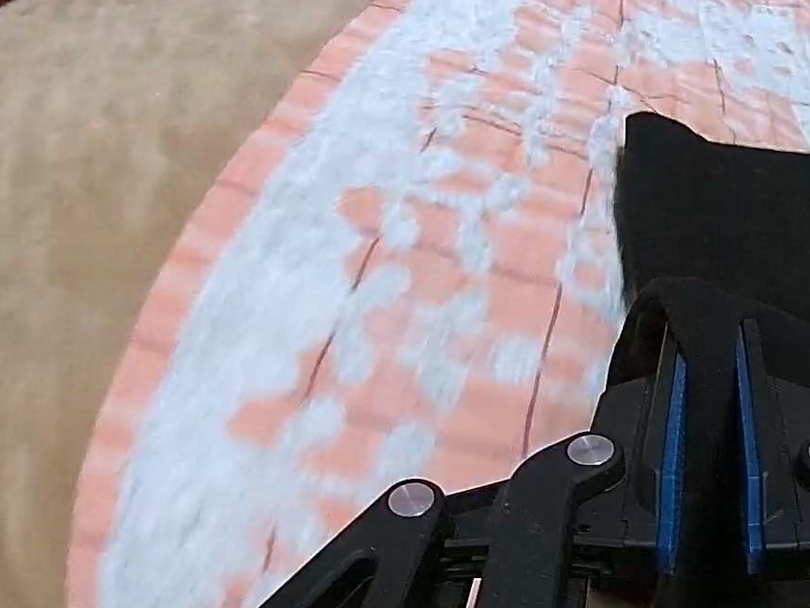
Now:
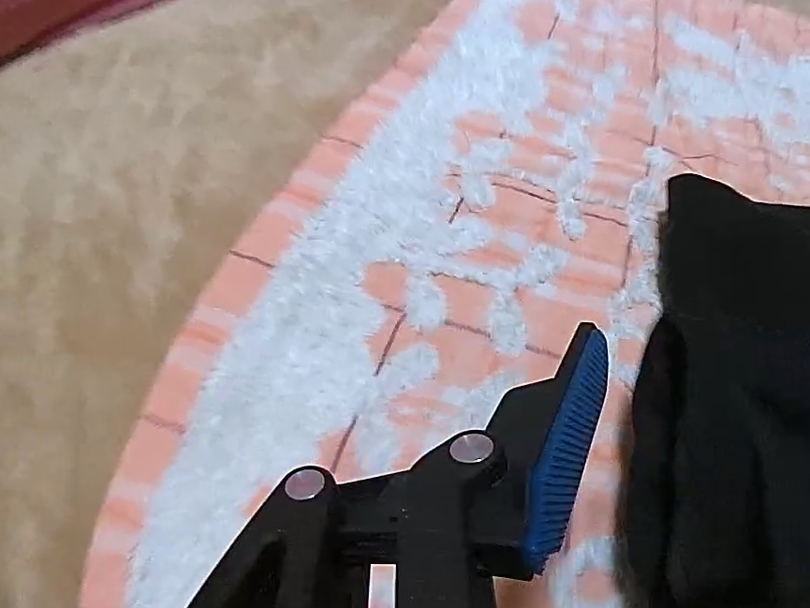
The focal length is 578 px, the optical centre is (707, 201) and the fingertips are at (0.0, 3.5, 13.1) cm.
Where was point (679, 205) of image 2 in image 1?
[636, 144]
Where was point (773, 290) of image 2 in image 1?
[720, 221]
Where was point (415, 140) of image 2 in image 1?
[391, 74]
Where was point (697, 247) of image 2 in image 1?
[651, 178]
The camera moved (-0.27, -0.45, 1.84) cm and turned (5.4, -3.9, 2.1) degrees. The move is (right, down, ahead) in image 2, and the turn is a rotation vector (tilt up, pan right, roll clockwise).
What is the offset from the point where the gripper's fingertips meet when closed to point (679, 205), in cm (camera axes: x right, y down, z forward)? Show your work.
Match in image 1: (636, 144)
Lens distortion: small
With the camera's turn undone = (636, 144) rotated by (-5.4, 3.9, -2.1) degrees = (675, 201)
Disparity in x = 675 - 679 = -4 px, too small to triangulate
Depth ≈ 26.2 cm
Right of the camera = (x - centre x) · depth / focal length = (679 - 707) · 26.2 / 578 = -1.3 cm
Down from the camera = (y - centre y) · depth / focal length = (205 - 201) · 26.2 / 578 = 0.2 cm
From the fingertips = (right, down, depth) - fingertips = (-1.3, 0.2, 26.2) - (0.0, 3.5, 13.1) = (-1.3, -3.3, 13.1) cm
Would the fingertips close on that exact spot? no
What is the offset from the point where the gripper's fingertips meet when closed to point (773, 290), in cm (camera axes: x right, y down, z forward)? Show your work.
Match in image 1: (720, 221)
Lens distortion: too large to triangulate
Depth ≈ 25.3 cm
Right of the camera = (x - centre x) · depth / focal length = (773 - 707) · 25.3 / 578 = 2.9 cm
Down from the camera = (y - centre y) · depth / focal length = (290 - 201) · 25.3 / 578 = 3.9 cm
From the fingertips = (right, down, depth) - fingertips = (2.9, 3.9, 25.3) - (0.0, 3.5, 13.1) = (2.9, 0.4, 12.2) cm
Would the fingertips close on that exact spot? no
